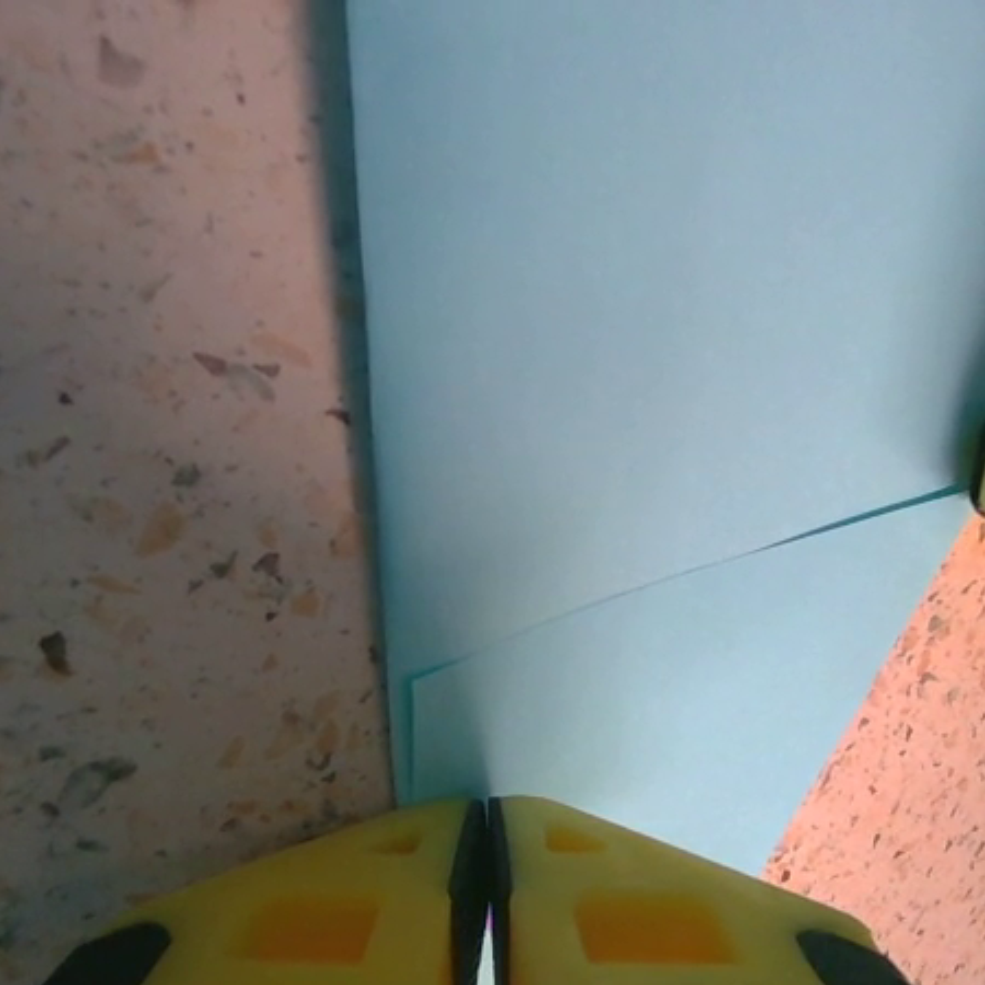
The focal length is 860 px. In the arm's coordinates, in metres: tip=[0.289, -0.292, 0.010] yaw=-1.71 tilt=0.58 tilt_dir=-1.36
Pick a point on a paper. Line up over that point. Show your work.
Paper: pixel (690, 246)
Spot straight below the gripper: (476, 834)
Gap right in the image ≈ 0.025 m
Gap up in the image ≈ 0.062 m
Image right, in the arm's axes = (cos(yaw), sin(yaw)) = (cos(-1.71), sin(-1.71)) = (-0.139, -0.990)
Image up, in the arm's axes = (-sin(yaw), cos(yaw)) = (0.990, -0.139)
Move = gap right × image right + gap up × image up = 0.025 × (-0.139, -0.990) + 0.062 × (0.990, -0.139) = (0.058, -0.033) m
Target = tip + move = (0.289, -0.292) + (0.058, -0.033) = (0.347, -0.325) m
Distance to move = √(0.058² + (-0.033)²) = 0.067 m
Lined up to begin with (within 0.02 m)? 0.067 ≥ 0.02, so no
